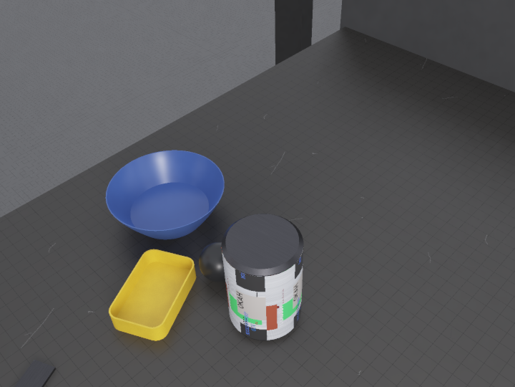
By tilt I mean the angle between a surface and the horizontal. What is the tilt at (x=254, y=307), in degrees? 90
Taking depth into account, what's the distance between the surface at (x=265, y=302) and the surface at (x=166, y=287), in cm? 14.4
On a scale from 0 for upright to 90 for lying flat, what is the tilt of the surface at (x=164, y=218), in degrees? 90
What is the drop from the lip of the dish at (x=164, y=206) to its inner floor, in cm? 3.5
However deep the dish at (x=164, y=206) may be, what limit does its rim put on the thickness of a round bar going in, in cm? 13.7
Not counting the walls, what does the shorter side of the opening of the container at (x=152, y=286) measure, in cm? 5.7
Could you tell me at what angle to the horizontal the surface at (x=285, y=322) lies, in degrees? 90
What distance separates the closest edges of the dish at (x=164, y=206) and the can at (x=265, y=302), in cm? 7.9
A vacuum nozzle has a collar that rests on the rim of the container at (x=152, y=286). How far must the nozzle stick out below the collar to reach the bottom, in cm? 2.0
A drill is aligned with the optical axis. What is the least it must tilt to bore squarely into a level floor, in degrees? 47
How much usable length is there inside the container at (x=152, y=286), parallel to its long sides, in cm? 9.0
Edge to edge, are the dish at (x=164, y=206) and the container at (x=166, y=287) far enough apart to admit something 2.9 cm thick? no
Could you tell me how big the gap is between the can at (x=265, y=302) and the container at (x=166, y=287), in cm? 4.8
